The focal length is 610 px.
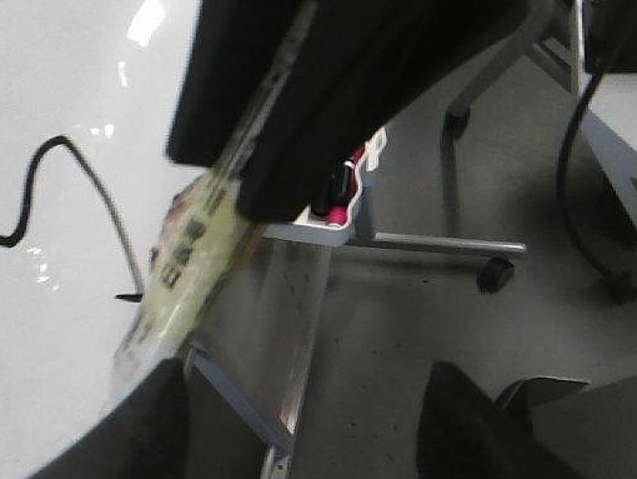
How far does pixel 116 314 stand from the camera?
0.797 feet

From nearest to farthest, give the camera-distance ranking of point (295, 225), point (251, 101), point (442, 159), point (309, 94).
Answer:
point (309, 94), point (251, 101), point (295, 225), point (442, 159)

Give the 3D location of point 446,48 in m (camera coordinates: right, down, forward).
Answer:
(0.023, -0.035, 0.112)

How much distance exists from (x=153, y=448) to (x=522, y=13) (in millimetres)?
92

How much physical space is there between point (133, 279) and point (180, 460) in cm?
15.7

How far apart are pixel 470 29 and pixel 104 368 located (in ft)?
0.610

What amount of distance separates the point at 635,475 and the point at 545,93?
0.956 metres

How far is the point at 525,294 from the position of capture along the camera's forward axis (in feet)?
3.682

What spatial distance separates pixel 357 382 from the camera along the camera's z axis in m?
1.060

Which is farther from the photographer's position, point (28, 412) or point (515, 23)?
point (28, 412)

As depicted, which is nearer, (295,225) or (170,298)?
(170,298)

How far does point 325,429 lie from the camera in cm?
102.3

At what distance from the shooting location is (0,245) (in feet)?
0.728

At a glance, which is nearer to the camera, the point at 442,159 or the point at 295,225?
the point at 295,225

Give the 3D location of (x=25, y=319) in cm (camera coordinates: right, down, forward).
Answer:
(-10.5, 2.9, 22.1)

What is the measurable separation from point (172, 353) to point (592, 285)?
1114 mm

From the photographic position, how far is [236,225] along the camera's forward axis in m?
0.129

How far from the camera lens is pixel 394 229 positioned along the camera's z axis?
1.216m

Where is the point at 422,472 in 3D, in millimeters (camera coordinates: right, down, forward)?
(19, 41, 111)

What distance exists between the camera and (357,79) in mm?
102

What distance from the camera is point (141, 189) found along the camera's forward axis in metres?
0.266

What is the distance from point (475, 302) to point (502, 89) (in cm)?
52.7

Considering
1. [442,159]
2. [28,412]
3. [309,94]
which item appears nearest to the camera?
[309,94]
